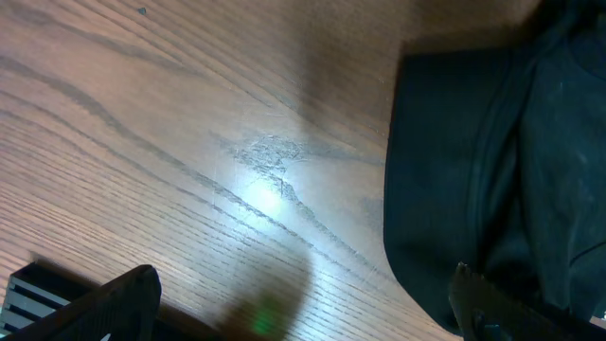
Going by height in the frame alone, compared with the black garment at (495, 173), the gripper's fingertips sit lower.
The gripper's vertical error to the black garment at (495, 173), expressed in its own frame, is 1 in down.
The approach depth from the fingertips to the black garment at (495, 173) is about 5 in.
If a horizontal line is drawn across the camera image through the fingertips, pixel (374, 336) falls below it.
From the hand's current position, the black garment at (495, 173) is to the right.
